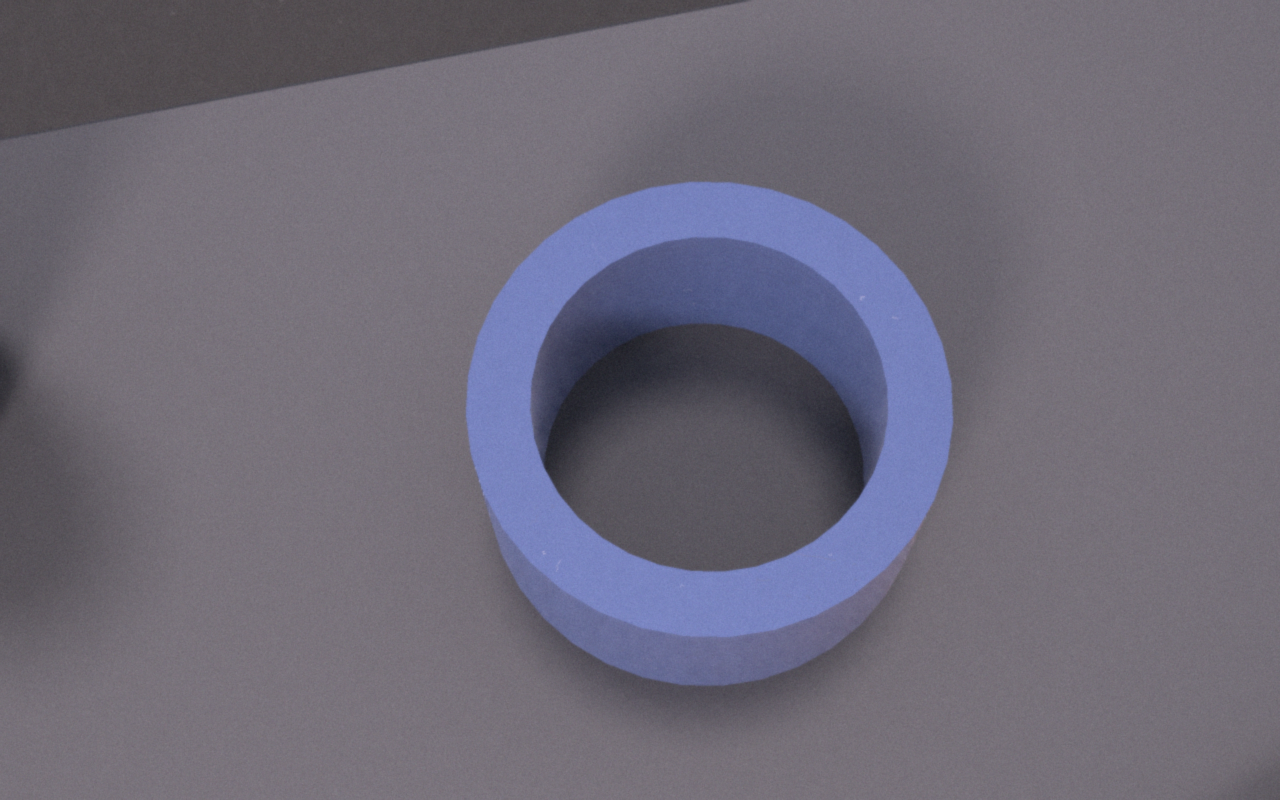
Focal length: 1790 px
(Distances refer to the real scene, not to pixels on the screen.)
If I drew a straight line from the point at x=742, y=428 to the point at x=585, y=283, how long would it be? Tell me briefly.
Around 6.2 cm, point to point.

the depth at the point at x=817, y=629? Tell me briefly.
Somewhere near 37.8 cm.

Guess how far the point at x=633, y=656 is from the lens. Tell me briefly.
Close to 39.0 cm.

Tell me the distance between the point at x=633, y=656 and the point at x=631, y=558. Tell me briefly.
About 3.3 cm apart.

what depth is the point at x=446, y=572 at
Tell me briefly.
I'd estimate 41.6 cm.

